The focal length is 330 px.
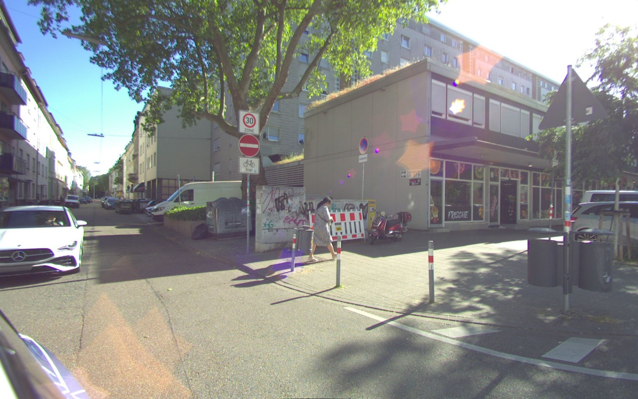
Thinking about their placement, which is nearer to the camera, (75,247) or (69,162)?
(75,247)

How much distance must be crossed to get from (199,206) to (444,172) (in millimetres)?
14542

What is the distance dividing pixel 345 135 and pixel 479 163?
7.02 metres

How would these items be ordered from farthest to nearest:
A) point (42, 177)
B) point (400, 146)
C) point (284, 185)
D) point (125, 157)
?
point (125, 157) > point (42, 177) > point (284, 185) > point (400, 146)

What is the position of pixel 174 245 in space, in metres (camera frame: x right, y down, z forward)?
(-5.64, 1.87, 13.43)

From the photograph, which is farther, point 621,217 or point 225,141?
point 225,141

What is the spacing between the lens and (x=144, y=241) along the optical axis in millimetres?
14436

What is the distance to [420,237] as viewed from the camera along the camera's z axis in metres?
13.6

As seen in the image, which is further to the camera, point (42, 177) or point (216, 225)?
point (42, 177)

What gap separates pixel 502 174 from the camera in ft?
56.9

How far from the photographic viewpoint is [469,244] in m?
11.5

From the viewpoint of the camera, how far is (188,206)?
2061cm

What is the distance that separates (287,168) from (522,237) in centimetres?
1528

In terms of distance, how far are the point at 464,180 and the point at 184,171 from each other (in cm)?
3245

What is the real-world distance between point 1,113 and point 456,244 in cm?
3060

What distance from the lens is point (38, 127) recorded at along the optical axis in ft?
126

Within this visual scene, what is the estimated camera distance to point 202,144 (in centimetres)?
4018

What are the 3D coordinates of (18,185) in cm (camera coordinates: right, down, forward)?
(-2419, -105, 2709)

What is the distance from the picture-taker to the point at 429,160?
46.1 feet

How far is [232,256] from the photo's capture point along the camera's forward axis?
10214 mm

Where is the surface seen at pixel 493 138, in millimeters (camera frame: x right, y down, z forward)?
(9134, -2974, 16896)

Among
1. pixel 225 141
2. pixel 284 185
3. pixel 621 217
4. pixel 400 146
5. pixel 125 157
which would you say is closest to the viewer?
pixel 621 217

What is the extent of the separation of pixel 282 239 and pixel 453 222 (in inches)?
356
